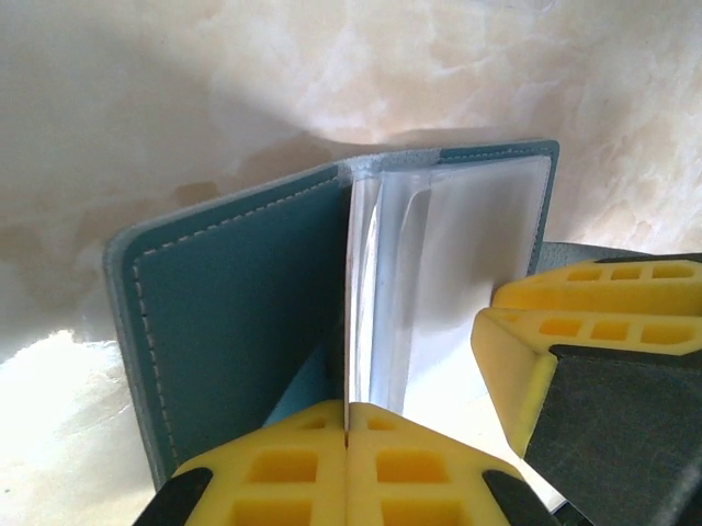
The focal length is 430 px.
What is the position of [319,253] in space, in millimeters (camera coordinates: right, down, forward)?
(-6, -3, 111)

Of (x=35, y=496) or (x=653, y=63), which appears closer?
(x=35, y=496)

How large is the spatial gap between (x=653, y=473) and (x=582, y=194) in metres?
0.122

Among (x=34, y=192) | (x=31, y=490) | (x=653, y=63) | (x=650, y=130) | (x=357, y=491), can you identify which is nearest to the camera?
(x=357, y=491)

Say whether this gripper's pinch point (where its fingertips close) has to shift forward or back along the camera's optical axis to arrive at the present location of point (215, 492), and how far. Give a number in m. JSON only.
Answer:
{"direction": "back", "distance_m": 0.036}

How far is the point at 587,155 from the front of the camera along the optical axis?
17.4cm

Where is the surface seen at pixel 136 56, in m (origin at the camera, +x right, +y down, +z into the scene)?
(-0.039, -0.039, 0.079)

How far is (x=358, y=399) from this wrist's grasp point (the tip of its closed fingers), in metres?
0.045

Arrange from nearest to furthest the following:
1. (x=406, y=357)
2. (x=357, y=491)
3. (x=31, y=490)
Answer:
1. (x=357, y=491)
2. (x=31, y=490)
3. (x=406, y=357)

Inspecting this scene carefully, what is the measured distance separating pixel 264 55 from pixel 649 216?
0.228 m

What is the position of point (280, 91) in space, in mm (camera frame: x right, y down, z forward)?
(-14, -39, 97)

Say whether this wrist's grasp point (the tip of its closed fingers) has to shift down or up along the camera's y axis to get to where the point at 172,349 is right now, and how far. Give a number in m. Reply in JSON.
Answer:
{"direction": "up", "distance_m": 0.017}

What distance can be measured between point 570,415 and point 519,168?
0.079 m

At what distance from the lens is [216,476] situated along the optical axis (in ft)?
0.202

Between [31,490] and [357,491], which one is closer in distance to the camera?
[357,491]

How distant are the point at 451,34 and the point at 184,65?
0.072 meters

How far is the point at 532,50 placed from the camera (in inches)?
5.30

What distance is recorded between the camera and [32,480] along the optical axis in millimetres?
100

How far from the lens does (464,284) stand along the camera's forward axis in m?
0.145

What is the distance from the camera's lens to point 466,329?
15.6 centimetres

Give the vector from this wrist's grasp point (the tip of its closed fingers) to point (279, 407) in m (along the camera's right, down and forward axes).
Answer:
(-0.018, 0.004, 0.023)

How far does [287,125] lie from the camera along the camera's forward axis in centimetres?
10.1

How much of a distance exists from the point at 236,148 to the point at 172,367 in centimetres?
5.0

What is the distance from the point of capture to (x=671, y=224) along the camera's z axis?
0.818ft

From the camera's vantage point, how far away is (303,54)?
9.6 cm

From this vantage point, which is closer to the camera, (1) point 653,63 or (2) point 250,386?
(2) point 250,386
